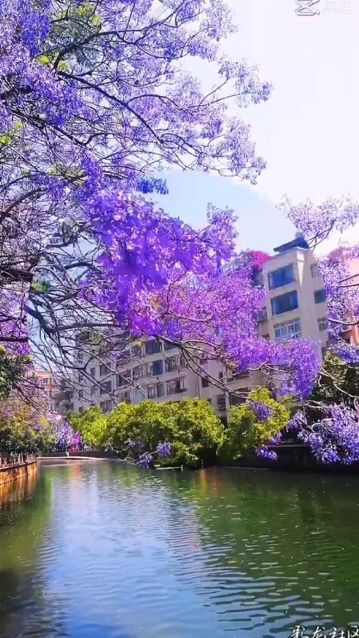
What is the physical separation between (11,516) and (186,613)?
8.48 meters

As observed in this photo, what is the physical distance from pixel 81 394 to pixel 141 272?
206 centimetres

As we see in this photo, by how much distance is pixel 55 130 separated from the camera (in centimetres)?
348

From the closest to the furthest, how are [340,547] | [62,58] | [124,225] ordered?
[124,225]
[62,58]
[340,547]

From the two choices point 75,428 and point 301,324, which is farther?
point 75,428

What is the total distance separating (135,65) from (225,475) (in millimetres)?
17436

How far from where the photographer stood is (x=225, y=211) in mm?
3780

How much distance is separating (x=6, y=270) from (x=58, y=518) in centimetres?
1031

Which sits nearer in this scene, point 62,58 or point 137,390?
point 62,58

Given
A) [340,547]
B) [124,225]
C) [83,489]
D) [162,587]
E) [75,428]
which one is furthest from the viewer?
[83,489]

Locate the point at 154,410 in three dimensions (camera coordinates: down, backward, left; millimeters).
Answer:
(1759, -11221, 479)

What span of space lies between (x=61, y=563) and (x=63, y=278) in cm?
594

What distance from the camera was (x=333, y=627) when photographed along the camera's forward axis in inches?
206

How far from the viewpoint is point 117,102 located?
3597 mm

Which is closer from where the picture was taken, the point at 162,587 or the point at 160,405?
the point at 162,587

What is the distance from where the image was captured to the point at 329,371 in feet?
17.1

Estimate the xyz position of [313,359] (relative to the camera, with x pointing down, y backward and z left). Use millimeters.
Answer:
(268, -3895, -897)

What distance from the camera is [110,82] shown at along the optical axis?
366 centimetres

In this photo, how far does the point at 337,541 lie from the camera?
864 centimetres

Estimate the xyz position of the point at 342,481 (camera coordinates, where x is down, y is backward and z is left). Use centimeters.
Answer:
(447, -1602, -447)

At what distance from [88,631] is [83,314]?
330 cm

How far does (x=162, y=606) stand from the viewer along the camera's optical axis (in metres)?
5.99

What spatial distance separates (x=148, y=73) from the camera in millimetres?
3751
